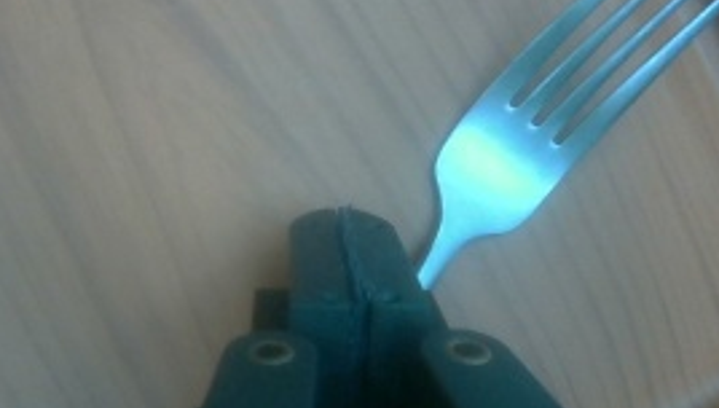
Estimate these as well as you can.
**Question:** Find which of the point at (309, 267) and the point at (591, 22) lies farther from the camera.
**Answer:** the point at (591, 22)

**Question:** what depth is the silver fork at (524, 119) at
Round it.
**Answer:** around 13 centimeters

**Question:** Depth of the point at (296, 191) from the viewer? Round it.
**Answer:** around 11 centimeters

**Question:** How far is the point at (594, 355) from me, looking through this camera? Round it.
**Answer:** around 13 centimeters

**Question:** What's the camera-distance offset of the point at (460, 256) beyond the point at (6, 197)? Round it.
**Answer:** around 2 centimeters

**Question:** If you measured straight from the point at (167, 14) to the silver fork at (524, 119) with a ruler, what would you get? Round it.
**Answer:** around 8 centimeters

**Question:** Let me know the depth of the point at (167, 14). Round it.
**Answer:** around 11 centimeters

